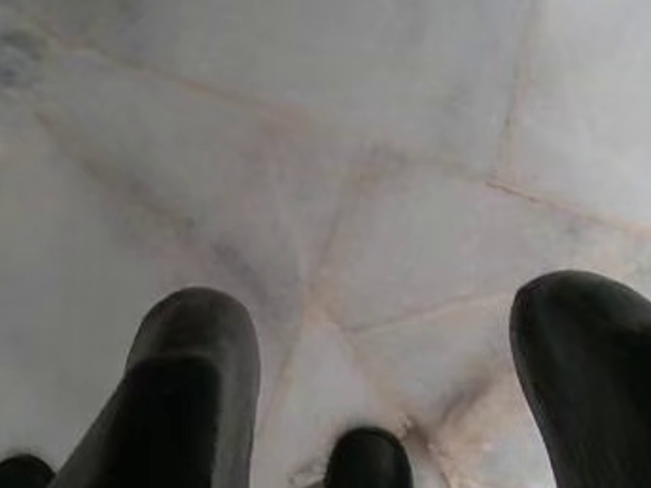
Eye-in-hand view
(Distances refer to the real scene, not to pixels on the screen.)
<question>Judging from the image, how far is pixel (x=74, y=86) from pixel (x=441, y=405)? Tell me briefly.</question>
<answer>They're about 0.421 metres apart.</answer>
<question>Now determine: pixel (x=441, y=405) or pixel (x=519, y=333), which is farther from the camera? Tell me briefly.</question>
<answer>Pixel (x=441, y=405) is the more distant one.</answer>
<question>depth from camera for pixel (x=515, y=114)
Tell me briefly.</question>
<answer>Roughly 0.642 metres from the viewpoint.</answer>
